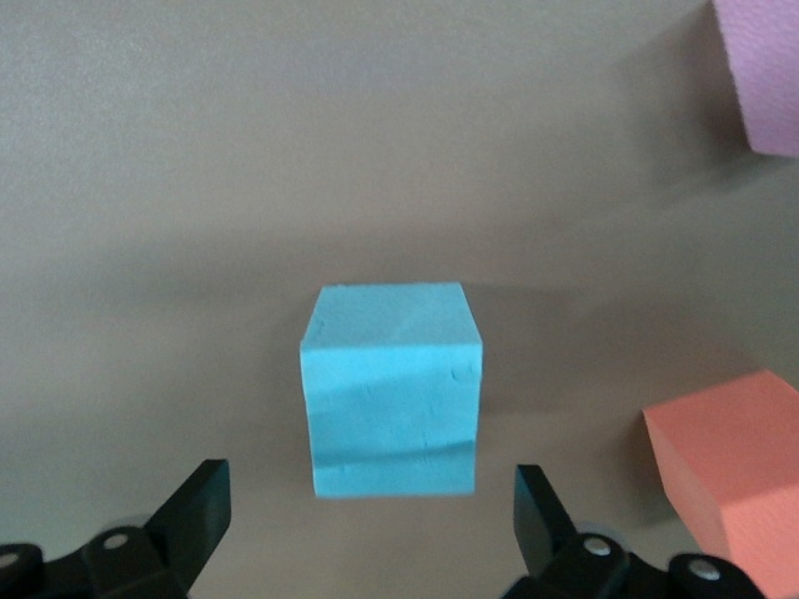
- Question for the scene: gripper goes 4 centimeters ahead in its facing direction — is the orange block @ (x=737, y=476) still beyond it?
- no
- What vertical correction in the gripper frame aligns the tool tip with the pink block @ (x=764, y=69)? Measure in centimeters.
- up: 14.1 centimeters
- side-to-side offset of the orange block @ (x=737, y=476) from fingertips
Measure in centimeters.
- right: 13.7 centimeters
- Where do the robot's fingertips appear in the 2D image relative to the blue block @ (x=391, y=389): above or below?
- below
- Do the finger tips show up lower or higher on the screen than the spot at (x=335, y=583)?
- higher
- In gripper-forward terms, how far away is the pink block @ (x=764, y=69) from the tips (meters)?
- 0.010 meters
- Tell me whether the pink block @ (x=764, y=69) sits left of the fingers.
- no
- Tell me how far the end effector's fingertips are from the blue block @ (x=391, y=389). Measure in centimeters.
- 3.8 centimeters
